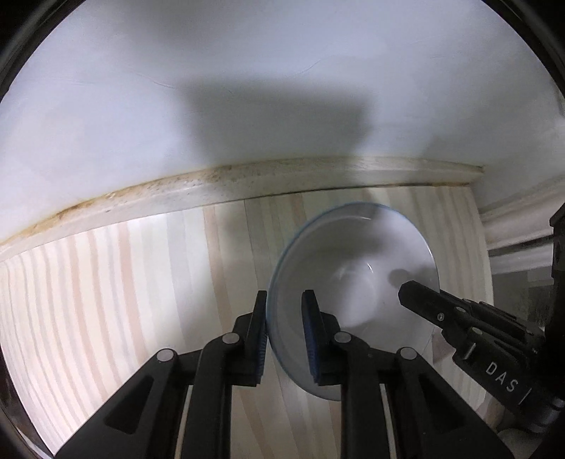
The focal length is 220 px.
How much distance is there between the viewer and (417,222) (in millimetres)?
233

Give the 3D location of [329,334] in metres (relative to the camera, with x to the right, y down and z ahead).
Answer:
(0.019, 0.039, 0.081)

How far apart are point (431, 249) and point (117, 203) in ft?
1.162

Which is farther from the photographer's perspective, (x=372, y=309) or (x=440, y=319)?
(x=372, y=309)

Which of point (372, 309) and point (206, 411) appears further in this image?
point (372, 309)

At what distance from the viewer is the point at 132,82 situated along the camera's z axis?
0.228ft

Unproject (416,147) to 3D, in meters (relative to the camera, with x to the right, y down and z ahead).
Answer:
(0.154, -0.106, 0.201)

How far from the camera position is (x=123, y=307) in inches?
6.26

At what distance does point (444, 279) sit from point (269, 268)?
232 mm

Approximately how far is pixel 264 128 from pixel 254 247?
0.103m

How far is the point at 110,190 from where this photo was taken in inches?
5.96

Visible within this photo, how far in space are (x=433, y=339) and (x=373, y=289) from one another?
16.7cm

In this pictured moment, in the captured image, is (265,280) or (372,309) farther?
(265,280)

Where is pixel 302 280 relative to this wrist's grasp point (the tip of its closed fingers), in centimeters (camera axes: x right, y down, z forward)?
(1.3, -0.7, 1.2)

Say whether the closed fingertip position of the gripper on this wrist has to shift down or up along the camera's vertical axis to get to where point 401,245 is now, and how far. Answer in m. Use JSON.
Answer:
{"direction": "up", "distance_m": 0.030}

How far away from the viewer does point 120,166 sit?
0.135m

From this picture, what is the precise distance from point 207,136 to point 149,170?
6.2 centimetres

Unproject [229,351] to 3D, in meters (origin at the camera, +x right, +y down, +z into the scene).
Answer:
(-0.020, 0.041, 0.069)

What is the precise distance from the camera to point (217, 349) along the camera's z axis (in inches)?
2.71

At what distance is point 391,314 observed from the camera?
0.454 ft

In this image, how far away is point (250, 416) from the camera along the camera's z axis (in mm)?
159

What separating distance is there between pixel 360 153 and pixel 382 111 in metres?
0.065

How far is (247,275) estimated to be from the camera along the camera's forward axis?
18.8 cm

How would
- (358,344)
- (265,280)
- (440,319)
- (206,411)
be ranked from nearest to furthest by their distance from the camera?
(206,411) < (358,344) < (440,319) < (265,280)

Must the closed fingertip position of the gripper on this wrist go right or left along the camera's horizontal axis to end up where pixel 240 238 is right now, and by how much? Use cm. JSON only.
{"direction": "left", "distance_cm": 3.9}

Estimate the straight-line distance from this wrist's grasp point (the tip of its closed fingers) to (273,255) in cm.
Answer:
6.9

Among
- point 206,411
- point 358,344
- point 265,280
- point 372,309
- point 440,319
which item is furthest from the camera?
point 265,280
